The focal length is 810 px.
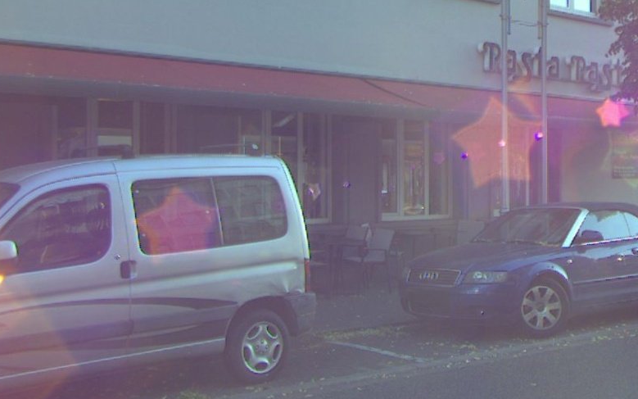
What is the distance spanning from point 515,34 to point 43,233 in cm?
1022

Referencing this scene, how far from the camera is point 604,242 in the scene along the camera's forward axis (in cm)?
887

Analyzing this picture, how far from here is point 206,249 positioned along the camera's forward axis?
619cm

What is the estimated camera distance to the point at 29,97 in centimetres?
983

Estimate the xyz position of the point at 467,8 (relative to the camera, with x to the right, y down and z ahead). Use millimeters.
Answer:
(2618, -3219, 13928)

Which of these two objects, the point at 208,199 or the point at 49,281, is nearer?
the point at 49,281

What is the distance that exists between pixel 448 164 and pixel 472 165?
459mm

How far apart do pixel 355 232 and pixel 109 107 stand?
6197 millimetres

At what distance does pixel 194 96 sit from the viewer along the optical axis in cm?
894

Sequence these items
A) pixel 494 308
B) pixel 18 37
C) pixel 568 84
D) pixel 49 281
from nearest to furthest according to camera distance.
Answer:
pixel 49 281, pixel 494 308, pixel 18 37, pixel 568 84

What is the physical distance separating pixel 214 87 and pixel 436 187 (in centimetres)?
607

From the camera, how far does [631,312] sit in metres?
9.43

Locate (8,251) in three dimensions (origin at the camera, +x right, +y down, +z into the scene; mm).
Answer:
(-1979, 312, 5364)

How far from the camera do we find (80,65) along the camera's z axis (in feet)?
29.3

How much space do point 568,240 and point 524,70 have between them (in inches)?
260

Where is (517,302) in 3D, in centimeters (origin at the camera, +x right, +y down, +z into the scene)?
(207, 103, 830)

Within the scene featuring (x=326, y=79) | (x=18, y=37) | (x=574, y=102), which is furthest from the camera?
(x=574, y=102)

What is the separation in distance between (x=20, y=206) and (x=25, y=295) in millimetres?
577

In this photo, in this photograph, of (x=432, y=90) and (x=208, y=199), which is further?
(x=432, y=90)

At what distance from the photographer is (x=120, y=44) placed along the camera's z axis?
10.5m

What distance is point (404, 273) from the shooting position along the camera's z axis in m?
8.57

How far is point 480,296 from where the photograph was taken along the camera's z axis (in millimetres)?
7981

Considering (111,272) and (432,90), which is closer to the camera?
(111,272)
